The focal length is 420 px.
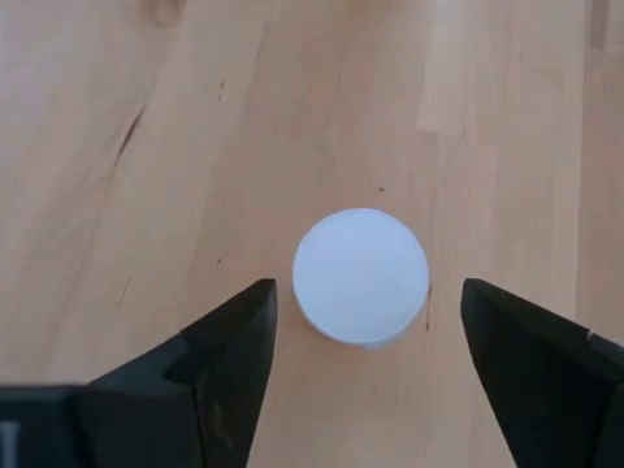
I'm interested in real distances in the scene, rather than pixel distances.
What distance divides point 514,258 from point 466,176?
0.160 ft

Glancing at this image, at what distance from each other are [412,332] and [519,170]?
0.349 ft

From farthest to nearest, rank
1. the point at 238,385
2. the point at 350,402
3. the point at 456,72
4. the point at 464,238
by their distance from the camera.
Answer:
the point at 456,72, the point at 464,238, the point at 350,402, the point at 238,385

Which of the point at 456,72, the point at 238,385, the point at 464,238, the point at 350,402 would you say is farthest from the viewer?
the point at 456,72

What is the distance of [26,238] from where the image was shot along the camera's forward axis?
7.87 inches

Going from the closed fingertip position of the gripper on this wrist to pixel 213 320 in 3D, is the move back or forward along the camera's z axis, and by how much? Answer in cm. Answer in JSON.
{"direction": "back", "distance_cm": 2.6}

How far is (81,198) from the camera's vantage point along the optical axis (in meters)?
0.207

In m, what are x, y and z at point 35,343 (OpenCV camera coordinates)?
(-0.120, 0.048, 0.187)

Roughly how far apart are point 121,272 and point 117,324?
2.4 cm

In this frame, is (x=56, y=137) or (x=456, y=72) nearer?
(x=56, y=137)

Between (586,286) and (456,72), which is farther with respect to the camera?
(456,72)

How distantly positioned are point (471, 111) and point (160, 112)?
0.552ft

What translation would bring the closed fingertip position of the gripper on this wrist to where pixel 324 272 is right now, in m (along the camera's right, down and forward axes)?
(-0.012, -0.006, 0.025)

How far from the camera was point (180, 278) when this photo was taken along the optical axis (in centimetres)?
19.8

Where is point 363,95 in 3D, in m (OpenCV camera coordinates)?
(0.028, -0.076, 0.230)

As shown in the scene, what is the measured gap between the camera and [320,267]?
134 millimetres

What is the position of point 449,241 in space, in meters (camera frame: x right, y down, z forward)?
(0.069, 0.004, 0.208)

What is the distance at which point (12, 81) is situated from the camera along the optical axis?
0.731 feet

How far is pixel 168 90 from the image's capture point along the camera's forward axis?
22.5 centimetres

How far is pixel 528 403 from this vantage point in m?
0.076

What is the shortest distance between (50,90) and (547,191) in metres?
0.268

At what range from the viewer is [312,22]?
0.242 meters

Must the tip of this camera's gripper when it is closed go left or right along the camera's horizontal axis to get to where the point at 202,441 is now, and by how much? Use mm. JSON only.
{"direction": "left", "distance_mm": 32}

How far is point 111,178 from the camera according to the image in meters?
0.210

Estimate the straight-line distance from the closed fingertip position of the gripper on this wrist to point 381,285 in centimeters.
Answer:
2.6

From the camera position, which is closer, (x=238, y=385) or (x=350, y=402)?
(x=238, y=385)

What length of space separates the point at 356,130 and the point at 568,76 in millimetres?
135
